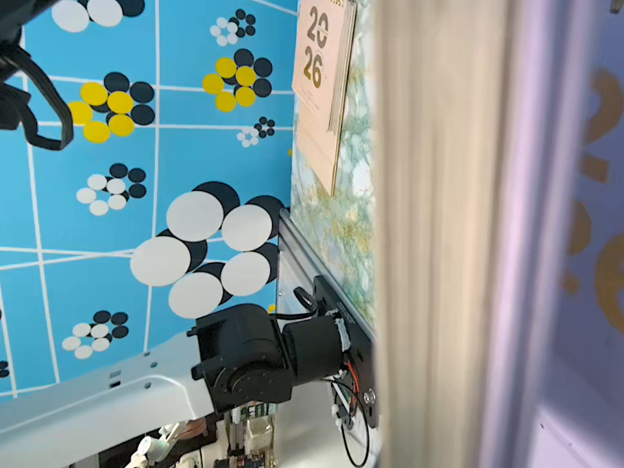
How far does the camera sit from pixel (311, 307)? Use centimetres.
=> Roughly 55.4 cm.
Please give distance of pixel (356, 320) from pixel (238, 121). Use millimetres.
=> Straight line: 386 mm.
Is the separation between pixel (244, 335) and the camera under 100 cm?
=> yes
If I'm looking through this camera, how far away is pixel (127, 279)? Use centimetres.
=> Roughly 74.7 cm.
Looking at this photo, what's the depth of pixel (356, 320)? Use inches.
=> About 17.6 in.
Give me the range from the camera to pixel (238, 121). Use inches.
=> Somewhere near 27.6 in.
